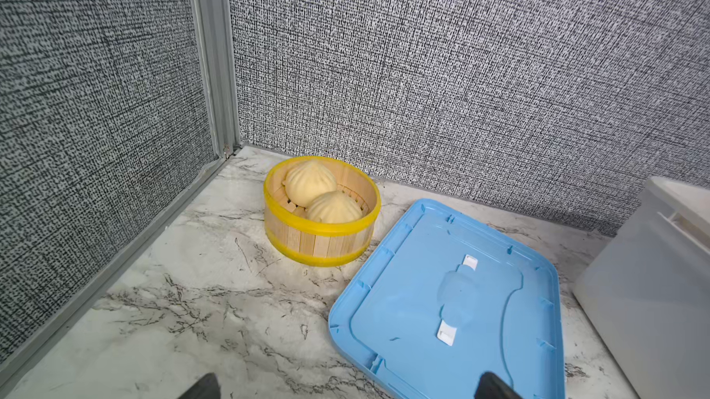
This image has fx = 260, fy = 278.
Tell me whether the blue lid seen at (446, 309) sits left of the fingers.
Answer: No.
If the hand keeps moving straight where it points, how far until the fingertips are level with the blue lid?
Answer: The blue lid: 19.4 centimetres.
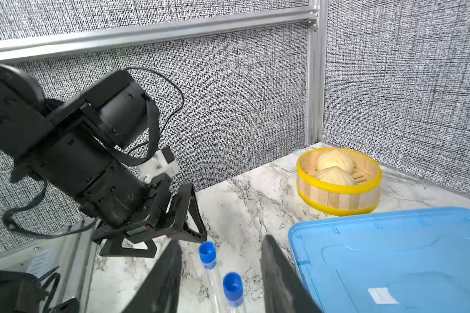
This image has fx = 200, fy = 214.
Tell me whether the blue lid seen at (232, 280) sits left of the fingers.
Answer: No.
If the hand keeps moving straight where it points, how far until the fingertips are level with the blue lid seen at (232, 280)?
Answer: The blue lid seen at (232, 280): 2.9 centimetres.
